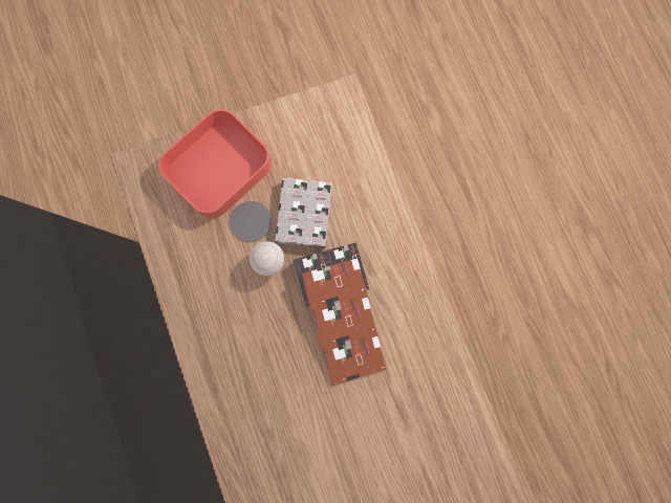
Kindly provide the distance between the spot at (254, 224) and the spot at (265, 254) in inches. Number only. 4.2
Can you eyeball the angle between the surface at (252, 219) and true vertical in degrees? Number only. 90
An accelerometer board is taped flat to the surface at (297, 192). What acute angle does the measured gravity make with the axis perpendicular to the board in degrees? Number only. 0
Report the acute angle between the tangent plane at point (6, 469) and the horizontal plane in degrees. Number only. 90
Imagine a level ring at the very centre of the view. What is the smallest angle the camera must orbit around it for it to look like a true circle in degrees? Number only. 8
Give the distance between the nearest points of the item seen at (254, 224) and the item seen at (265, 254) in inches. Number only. 0.9
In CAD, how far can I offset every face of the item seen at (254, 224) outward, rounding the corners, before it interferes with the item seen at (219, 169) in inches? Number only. 0.3
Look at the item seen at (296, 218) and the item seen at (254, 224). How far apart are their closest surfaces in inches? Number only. 0.6
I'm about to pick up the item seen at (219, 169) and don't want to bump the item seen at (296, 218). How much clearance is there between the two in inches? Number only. 1.6
